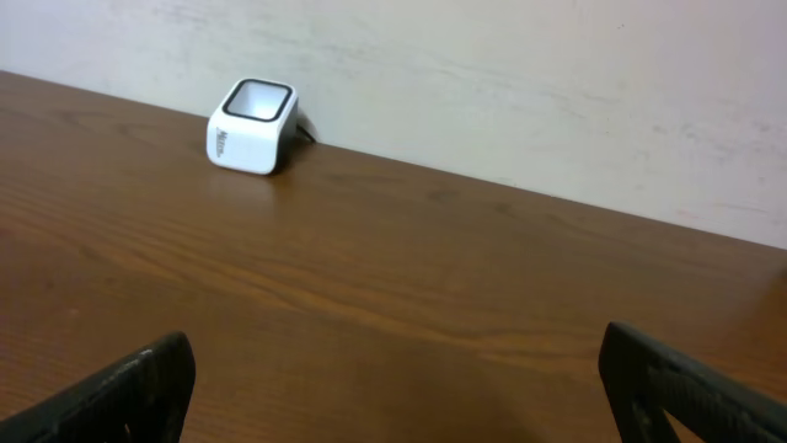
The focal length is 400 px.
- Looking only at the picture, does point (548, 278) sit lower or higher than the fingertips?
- Higher.
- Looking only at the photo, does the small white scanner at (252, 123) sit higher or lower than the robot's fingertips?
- Higher.
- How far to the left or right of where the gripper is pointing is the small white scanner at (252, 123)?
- 169 millimetres to the left.
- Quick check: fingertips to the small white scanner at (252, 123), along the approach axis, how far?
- 413 millimetres.
